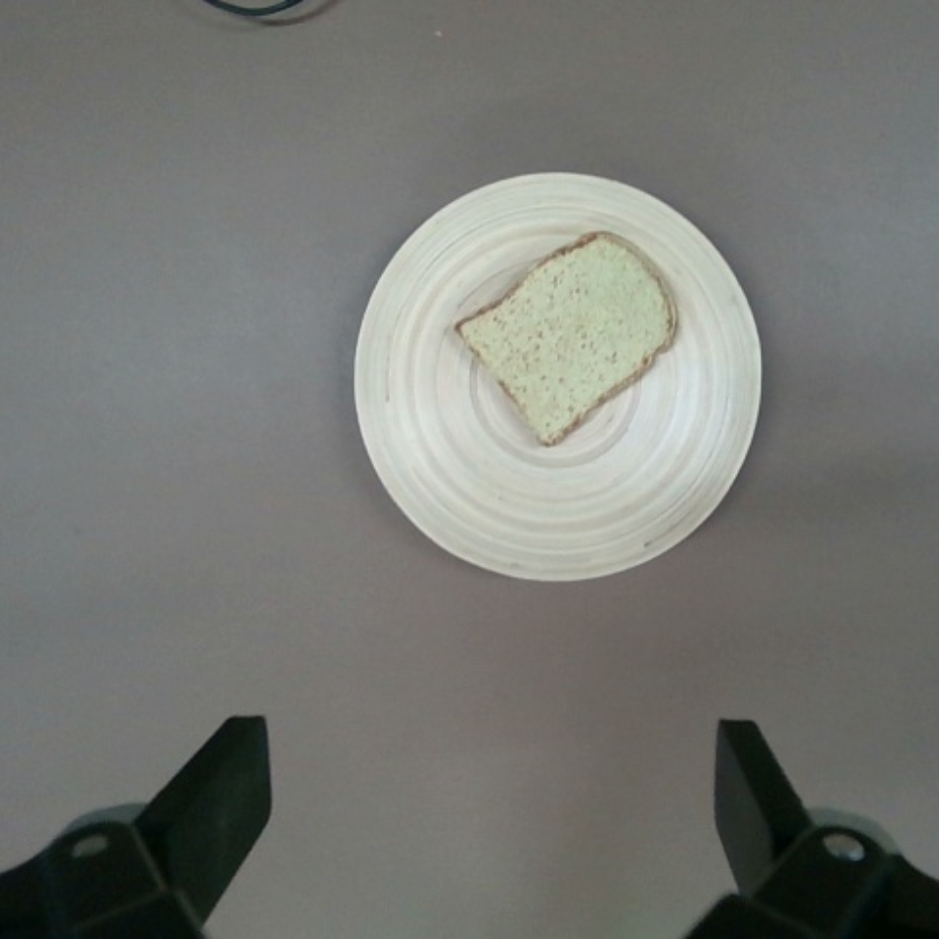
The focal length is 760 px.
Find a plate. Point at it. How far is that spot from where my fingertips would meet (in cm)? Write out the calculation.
Where the fingertips would meet: at (492, 764), depth ≈ 16.4 cm
Plate: at (597, 503), depth ≈ 60.1 cm
Ahead = object depth - fingertip depth = 60.1 - 16.4 = 43.7 cm
Right of the fingertips ≈ 5.6 cm
Down from the fingertips ≈ -4.2 cm
Distance = sqrt(ahead^2 + right^2 + down^2) = sqrt(43.7^2 + 5.6^2 + (-4.2)^2) = 44.3 cm
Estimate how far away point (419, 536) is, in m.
0.628
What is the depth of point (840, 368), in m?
0.601
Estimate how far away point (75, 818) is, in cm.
67.1
